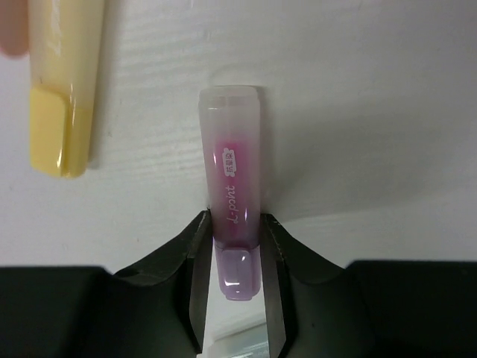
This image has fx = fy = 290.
Input: For a two-finger grasp, how wide is the pink highlighter at pixel [229, 108]?
Output: 22 mm
Input: In the actual world, the yellow highlighter at pixel [65, 26] is how far from the pink highlighter at pixel [229, 108]?
Output: 61 mm
Input: the depth at the yellow highlighter at pixel [65, 26]?
Output: 96 mm
